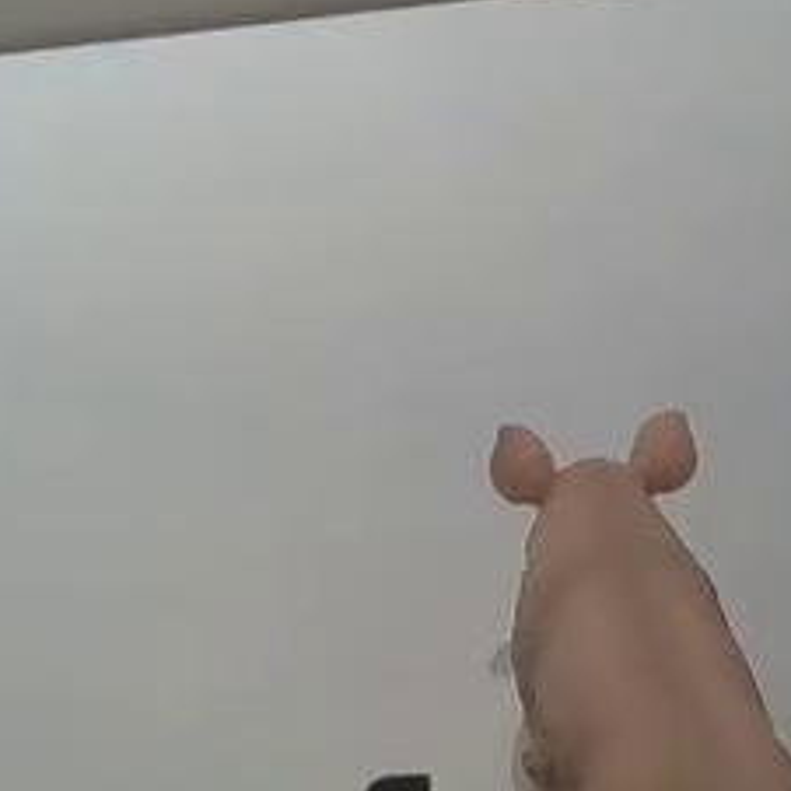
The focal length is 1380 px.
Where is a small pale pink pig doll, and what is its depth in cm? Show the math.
Position in the image: (663, 768)
Endpoints: (539, 784), (772, 733)
Apparent size = √((772 - 539)² + (784 - 733)²) = 239 px
True size ≈ 2.9 cm
Distance from the camera = focal length × true size / apparent size = 1380 × 2.9 / 239 = 16.7 cm
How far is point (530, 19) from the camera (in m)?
0.444
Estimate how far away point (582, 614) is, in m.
0.176
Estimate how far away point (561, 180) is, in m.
0.362
